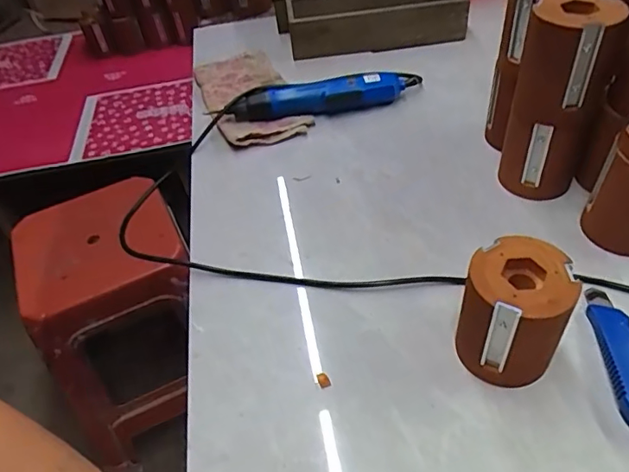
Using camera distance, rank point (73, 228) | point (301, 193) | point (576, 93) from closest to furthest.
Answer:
1. point (576, 93)
2. point (301, 193)
3. point (73, 228)

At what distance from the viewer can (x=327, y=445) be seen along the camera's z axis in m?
0.417

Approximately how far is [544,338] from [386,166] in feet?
1.025

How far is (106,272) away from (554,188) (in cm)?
72.4

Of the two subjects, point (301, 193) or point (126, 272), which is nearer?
point (301, 193)

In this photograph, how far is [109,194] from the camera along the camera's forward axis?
1.055 metres

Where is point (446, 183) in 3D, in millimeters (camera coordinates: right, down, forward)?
(155, -61, 628)

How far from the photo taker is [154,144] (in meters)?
1.223

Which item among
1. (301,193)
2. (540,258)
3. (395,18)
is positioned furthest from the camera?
(395,18)

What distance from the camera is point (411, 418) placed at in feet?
1.422

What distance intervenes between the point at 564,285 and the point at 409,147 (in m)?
0.324

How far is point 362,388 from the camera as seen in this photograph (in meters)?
0.457

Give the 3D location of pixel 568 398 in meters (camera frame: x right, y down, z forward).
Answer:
(0.204, 0.130, 0.429)

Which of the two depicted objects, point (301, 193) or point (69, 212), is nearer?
point (301, 193)

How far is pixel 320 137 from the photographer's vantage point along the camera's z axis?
0.715m

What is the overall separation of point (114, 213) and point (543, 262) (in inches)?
32.46

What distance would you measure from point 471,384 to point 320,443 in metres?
0.136

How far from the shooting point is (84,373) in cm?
105.2

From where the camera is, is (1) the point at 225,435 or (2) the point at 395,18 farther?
(2) the point at 395,18

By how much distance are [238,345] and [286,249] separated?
0.121 metres

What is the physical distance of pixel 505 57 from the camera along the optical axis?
0.587 meters

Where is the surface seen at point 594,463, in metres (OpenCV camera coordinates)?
(0.205, 0.167, 0.392)

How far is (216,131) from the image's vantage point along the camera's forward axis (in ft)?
2.404
